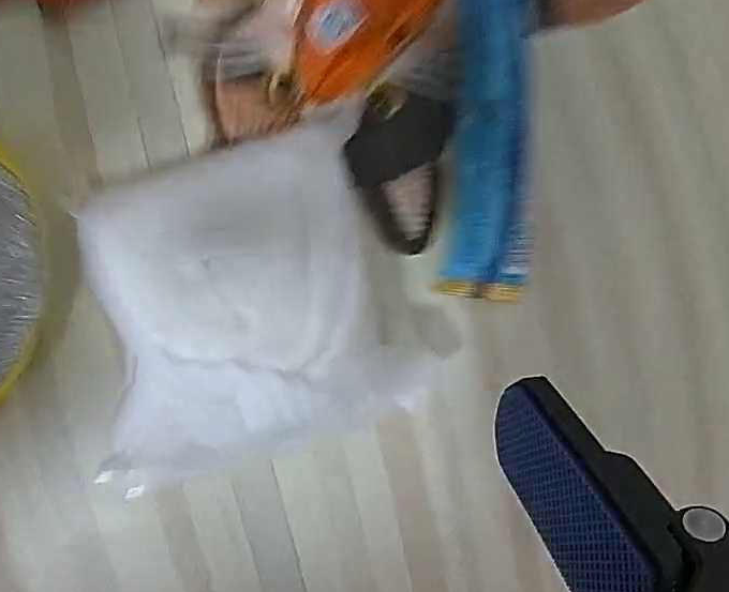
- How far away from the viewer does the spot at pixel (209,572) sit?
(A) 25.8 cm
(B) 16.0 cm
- (A) 25.8 cm
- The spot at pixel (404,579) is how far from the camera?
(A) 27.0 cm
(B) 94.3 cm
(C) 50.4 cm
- (A) 27.0 cm
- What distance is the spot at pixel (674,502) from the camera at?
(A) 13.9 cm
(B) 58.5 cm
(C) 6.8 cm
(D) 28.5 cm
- (D) 28.5 cm
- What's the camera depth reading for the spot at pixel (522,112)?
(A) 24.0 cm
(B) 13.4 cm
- (A) 24.0 cm
